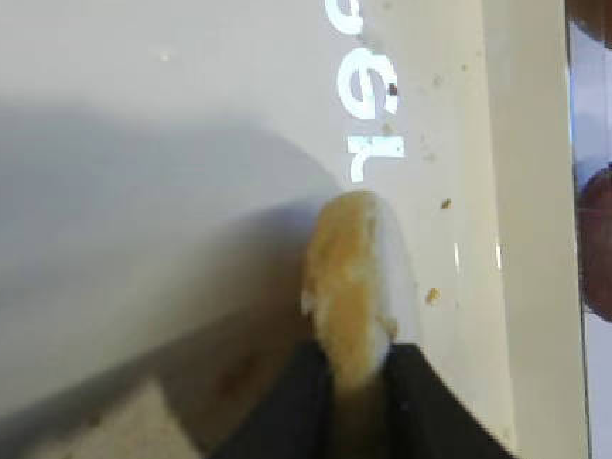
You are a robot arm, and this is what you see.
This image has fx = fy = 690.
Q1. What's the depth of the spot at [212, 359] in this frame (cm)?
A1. 15.5

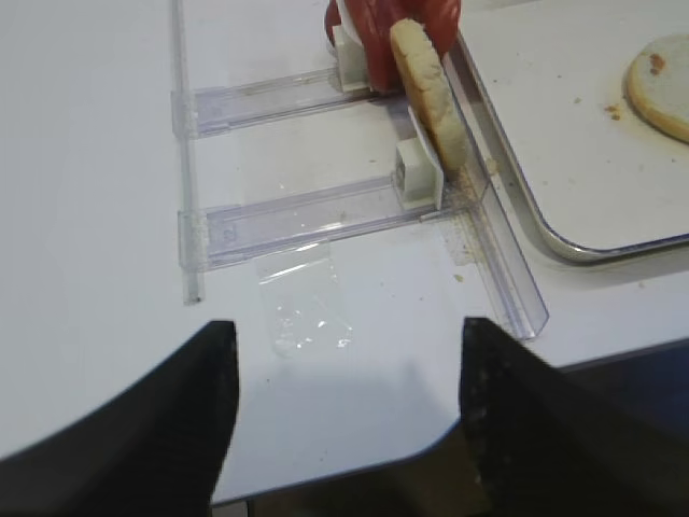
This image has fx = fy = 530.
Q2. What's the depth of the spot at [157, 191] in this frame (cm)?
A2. 33.5

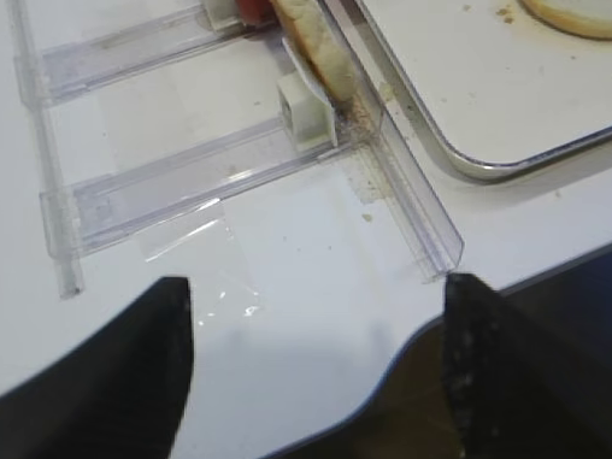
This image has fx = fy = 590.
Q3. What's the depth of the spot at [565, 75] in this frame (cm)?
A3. 31.9

